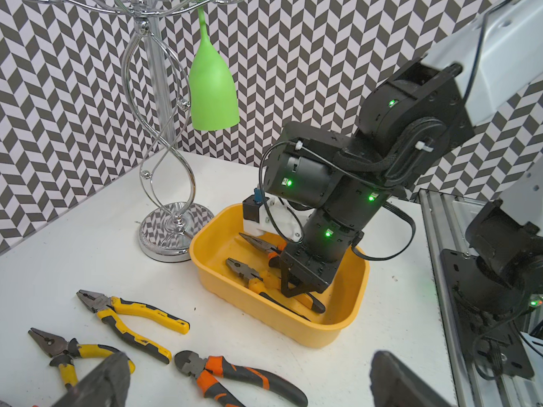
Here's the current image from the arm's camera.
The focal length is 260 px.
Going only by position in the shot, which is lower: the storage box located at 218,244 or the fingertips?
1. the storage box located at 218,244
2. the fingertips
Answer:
2
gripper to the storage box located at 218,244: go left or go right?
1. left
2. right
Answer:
1
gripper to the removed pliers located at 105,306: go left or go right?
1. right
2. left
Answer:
2
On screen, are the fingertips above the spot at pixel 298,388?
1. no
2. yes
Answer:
2
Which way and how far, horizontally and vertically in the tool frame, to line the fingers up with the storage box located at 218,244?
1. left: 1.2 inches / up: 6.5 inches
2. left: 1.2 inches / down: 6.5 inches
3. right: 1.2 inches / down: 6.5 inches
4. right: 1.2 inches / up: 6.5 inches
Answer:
2
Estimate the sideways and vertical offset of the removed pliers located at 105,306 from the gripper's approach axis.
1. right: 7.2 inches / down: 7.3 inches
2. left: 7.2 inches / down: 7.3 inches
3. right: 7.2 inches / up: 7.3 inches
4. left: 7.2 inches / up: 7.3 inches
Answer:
2
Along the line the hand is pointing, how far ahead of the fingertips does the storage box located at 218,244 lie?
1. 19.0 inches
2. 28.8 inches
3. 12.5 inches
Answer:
3
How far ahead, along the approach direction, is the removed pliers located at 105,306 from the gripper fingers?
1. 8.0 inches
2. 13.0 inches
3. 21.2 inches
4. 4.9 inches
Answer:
1
